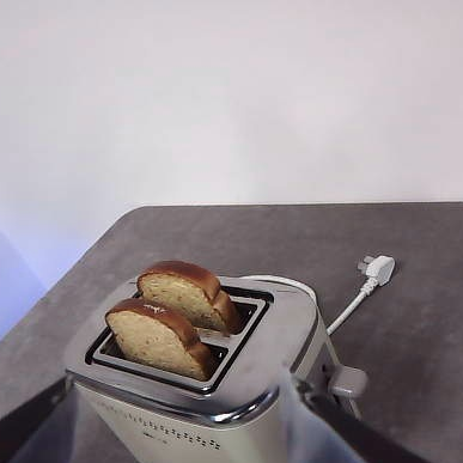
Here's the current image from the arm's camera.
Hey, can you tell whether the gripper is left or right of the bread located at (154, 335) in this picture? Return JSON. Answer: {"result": "right"}
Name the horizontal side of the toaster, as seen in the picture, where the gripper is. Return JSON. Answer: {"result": "left"}
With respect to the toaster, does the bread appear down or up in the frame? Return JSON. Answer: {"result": "up"}
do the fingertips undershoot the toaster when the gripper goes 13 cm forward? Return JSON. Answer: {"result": true}
